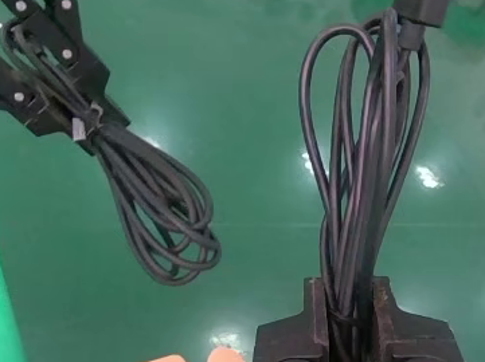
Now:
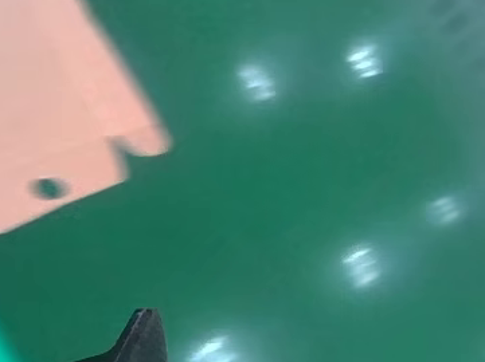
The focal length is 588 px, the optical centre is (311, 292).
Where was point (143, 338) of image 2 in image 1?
on the gripper
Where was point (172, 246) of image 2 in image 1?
out of view
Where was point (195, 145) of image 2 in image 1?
out of view
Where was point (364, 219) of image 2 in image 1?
out of view
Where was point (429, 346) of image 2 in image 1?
out of view
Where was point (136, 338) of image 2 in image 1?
on the gripper
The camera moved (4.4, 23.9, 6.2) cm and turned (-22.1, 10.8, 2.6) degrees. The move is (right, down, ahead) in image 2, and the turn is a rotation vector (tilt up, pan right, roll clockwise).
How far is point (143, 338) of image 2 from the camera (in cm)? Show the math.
In image 1: it moves with the camera, so can't triangulate
Depth ≈ 13.2 cm
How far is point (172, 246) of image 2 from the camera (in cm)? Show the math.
In image 1: out of view, so can't triangulate
Depth ≈ 52.5 cm
